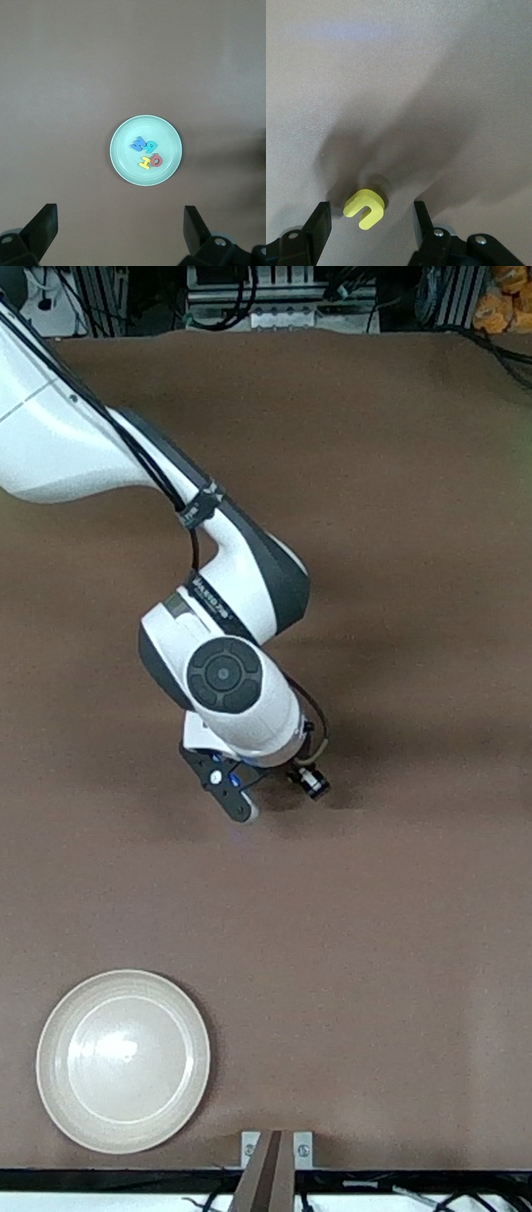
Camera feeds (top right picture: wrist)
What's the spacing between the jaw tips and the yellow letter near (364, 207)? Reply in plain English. The separation between the fingertips and the yellow letter near (364, 207) measures 9mm.
